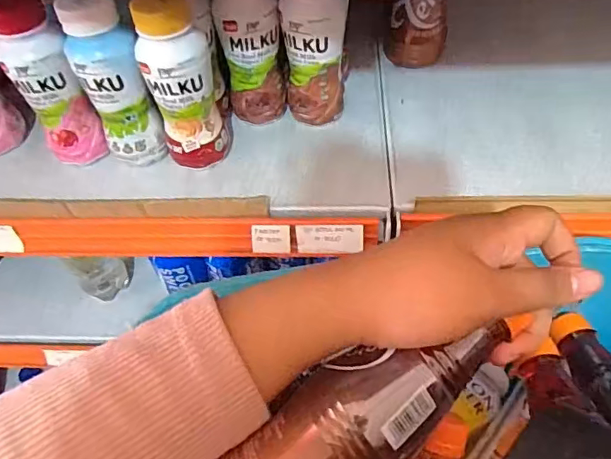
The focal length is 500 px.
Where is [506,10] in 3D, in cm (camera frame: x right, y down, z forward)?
(23.0, -25.0, 56.7)

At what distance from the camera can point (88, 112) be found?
1.348 ft

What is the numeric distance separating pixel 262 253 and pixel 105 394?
0.718 ft

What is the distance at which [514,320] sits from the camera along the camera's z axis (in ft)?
0.80

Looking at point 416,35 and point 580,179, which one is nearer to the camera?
point 580,179

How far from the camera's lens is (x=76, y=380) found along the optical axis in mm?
216

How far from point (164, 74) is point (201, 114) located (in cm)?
4.8

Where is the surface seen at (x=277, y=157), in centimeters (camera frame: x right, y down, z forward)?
(-2.4, -6.4, 43.8)

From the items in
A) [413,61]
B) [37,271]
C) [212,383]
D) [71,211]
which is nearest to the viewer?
[212,383]

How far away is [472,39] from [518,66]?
0.06 m

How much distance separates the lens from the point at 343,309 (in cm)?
22.5

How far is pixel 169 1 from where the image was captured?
339mm

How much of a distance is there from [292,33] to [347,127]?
105mm

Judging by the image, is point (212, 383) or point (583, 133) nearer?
point (212, 383)

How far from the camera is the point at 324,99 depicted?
1.428 ft

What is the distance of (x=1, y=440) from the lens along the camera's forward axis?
7.98 inches

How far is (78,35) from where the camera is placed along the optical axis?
349 millimetres

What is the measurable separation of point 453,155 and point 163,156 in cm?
25.2

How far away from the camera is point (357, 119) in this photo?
1.519 ft

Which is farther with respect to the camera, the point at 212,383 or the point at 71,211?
the point at 71,211

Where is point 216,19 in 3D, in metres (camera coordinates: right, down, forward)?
(-0.071, -0.168, 0.393)

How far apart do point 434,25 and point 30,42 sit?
0.34 meters

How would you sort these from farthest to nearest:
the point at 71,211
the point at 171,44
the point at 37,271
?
the point at 37,271
the point at 71,211
the point at 171,44
